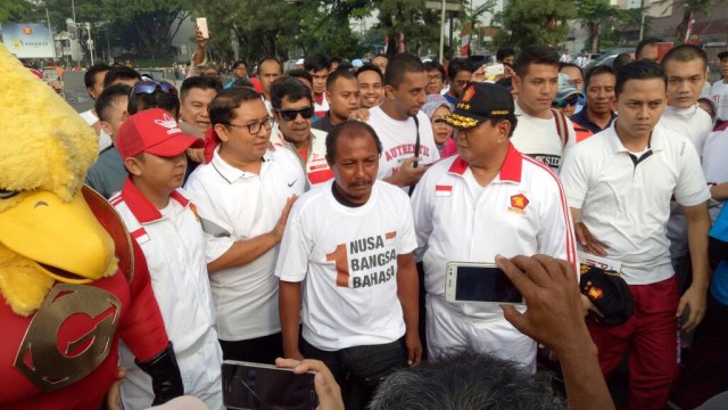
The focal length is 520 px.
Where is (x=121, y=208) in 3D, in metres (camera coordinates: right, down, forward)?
(-1.00, 0.02, 2.16)

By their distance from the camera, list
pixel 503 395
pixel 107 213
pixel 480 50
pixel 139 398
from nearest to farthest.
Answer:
pixel 503 395, pixel 107 213, pixel 139 398, pixel 480 50

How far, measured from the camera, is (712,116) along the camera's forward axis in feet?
16.1

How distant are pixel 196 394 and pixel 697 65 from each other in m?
4.23

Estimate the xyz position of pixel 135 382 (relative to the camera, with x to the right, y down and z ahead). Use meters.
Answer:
(-0.97, 0.76, 2.24)

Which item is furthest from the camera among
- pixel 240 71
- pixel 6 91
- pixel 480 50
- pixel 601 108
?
pixel 480 50

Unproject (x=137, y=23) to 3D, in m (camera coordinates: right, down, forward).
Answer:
(-34.49, -27.58, 79.75)

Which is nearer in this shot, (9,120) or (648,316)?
(9,120)

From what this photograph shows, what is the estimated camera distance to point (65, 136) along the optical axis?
1431 millimetres

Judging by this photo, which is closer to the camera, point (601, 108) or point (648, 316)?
point (648, 316)

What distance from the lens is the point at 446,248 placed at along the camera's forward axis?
2771 mm

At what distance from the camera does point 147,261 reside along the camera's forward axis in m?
2.11

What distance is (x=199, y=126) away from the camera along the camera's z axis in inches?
168

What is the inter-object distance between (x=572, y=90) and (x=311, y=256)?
3.79 metres

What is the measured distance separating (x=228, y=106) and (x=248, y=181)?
42 centimetres

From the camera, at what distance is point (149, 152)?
86.1 inches

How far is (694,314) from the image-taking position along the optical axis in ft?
10.5

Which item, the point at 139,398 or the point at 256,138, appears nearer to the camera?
the point at 139,398

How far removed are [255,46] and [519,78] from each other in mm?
38434

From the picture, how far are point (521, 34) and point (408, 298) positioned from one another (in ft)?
84.9

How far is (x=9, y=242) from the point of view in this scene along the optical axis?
136 cm

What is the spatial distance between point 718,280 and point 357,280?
2.27 meters

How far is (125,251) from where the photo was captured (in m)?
1.80
